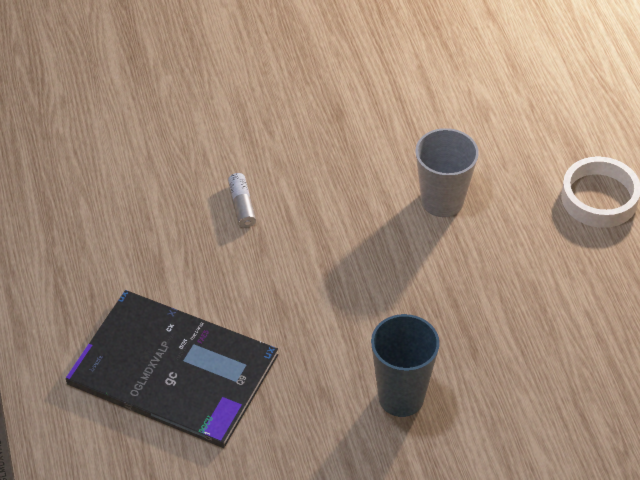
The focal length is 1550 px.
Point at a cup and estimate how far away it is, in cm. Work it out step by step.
Pixel: (403, 351)
Endpoints: (373, 356), (431, 373)
Span in pixels = √((431 - 373)² + (373 - 356)²) = 60 px
Physical span ≈ 6.4 cm
Depth = focal length × physical span / span in pixels = 1550 × 6.4 / 60 = 165.3 cm
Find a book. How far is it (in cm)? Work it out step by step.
Pixel: (173, 368)
Endpoints: (95, 335), (252, 399)
Span in pixels = √((252 - 95)² + (399 - 335)²) = 170 px
Physical span ≈ 19.6 cm
Depth = focal length × physical span / span in pixels = 1550 × 19.6 / 170 = 178.7 cm
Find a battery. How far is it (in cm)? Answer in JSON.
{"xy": [241, 200], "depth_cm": 183.9}
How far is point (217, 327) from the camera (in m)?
1.734
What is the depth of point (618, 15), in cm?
206.6
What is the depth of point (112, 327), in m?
1.735
